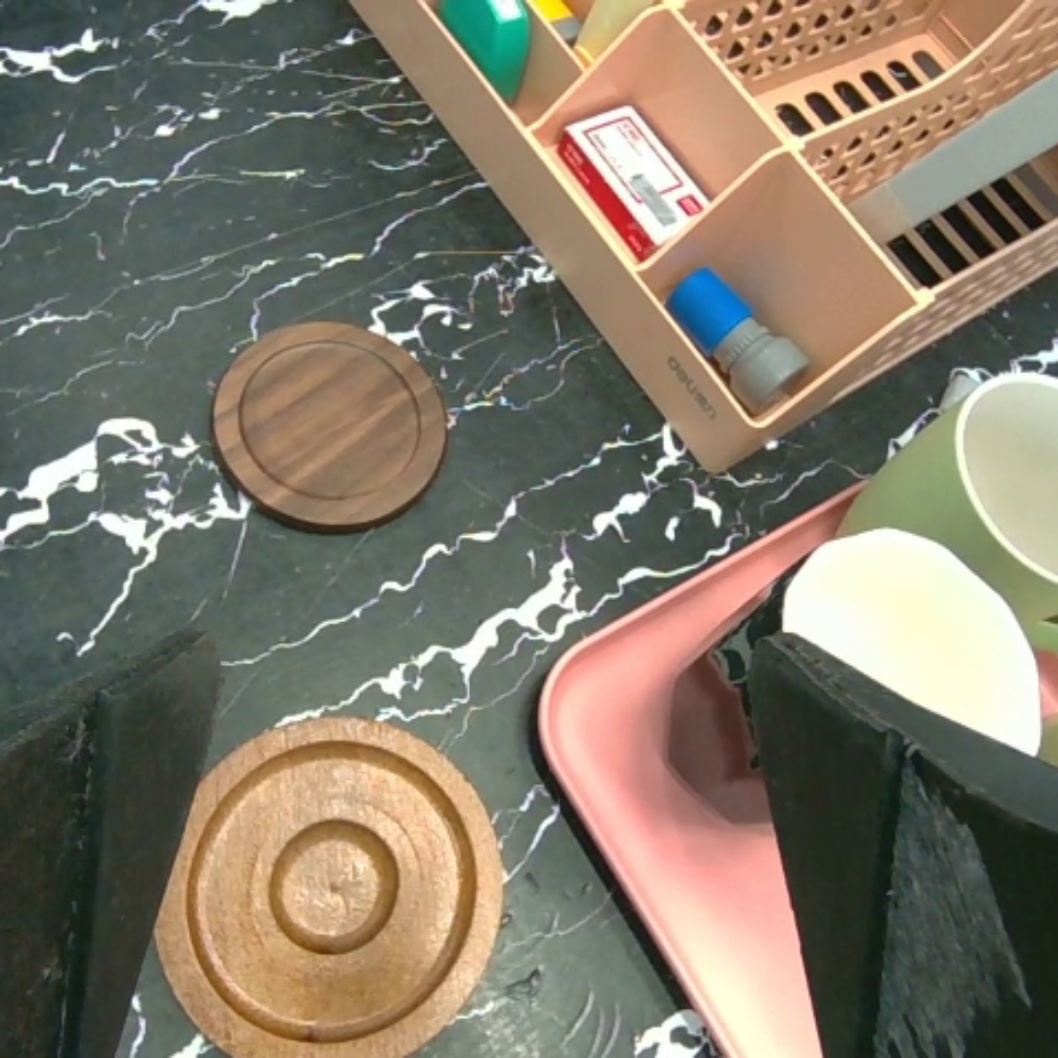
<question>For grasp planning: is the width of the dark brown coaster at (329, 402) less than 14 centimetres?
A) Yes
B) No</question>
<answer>A</answer>
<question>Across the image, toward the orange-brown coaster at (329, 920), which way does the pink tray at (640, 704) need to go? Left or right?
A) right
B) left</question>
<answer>B</answer>
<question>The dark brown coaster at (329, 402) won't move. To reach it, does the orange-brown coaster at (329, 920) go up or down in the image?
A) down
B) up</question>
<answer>B</answer>
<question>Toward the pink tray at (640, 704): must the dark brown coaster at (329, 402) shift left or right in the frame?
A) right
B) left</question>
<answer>A</answer>
